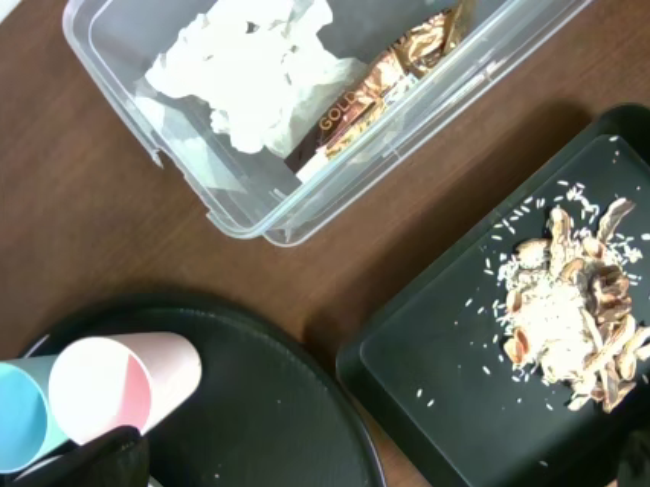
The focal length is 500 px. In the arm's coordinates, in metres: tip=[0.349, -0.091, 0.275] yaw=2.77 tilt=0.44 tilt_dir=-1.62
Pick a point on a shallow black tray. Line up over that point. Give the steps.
Shallow black tray: at (514, 455)
Spot straight below the gripper: (436, 314)
Error right in the picture ≈ 0.060 m
Error up in the picture ≈ -0.104 m
Picture right, in the arm's axes = (cos(yaw), sin(yaw)) = (cos(2.77), sin(2.77)) = (-0.932, 0.363)
Picture up, in the arm's axes = (-sin(yaw), cos(yaw)) = (-0.363, -0.932)
Move = error right × picture right + error up × picture up = 0.060 × (-0.932, 0.363) + (-0.104) × (-0.363, -0.932) = (-0.018, 0.119) m
New position = tip + move = (0.349, -0.091) + (-0.018, 0.119) = (0.331, 0.028) m
Distance to move = √((-0.018)² + 0.119²) = 0.120 m
Lined up before the move (within 0.02 m)? 0.120 ≥ 0.02, so no
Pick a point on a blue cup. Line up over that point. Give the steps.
Blue cup: at (3, 422)
Spot straight below the gripper: (436, 314)
Error right in the picture ≈ -0.306 m
Error up in the picture ≈ -0.080 m
Picture right, in the arm's axes = (cos(yaw), sin(yaw)) = (cos(2.77), sin(2.77)) = (-0.932, 0.363)
Picture up, in the arm's axes = (-sin(yaw), cos(yaw)) = (-0.363, -0.932)
Move = error right × picture right + error up × picture up = -0.306 × (-0.932, 0.363) + (-0.080) × (-0.363, -0.932) = (0.314, -0.037) m
New position = tip + move = (0.349, -0.091) + (0.314, -0.037) = (0.663, -0.128) m
Distance to move = √(0.314² + (-0.037)²) = 0.316 m
Lined up before the move (within 0.02 m)? 0.316 ≥ 0.02, so no
